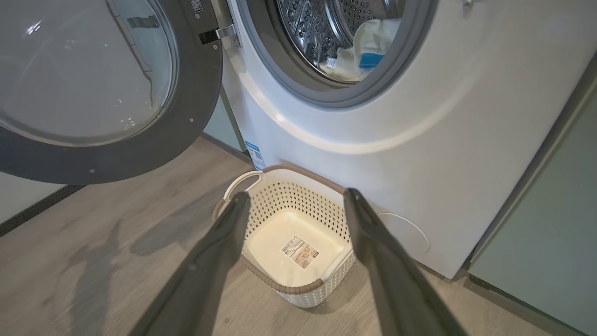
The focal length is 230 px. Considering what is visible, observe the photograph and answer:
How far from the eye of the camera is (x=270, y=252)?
53.3cm

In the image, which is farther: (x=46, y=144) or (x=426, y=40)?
(x=46, y=144)

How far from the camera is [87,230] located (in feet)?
2.38

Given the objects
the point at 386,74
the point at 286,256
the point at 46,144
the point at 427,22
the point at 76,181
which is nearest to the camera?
the point at 427,22

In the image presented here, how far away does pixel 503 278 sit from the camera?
0.32m

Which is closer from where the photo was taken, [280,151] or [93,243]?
[280,151]

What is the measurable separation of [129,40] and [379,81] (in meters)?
0.40

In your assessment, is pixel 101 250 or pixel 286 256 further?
pixel 101 250

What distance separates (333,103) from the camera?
1.233 feet

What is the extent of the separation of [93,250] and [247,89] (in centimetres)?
67.3

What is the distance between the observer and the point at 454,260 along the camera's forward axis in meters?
0.37

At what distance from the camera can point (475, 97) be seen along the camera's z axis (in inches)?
8.55

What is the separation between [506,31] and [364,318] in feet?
1.49

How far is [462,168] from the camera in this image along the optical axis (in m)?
0.27

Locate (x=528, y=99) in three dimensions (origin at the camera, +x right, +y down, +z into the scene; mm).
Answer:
(204, -61, 188)

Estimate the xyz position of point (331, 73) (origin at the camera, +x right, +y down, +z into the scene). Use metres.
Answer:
(0.070, -0.189, 0.451)

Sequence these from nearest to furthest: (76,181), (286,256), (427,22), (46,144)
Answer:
(427,22) < (46,144) < (76,181) < (286,256)

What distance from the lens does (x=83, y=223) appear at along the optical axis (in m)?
0.75

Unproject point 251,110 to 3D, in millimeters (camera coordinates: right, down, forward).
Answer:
(-108, -137, 536)

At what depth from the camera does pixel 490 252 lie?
310 millimetres

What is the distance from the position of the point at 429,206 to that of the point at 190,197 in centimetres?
69.5

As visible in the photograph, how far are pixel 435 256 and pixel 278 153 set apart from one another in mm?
395
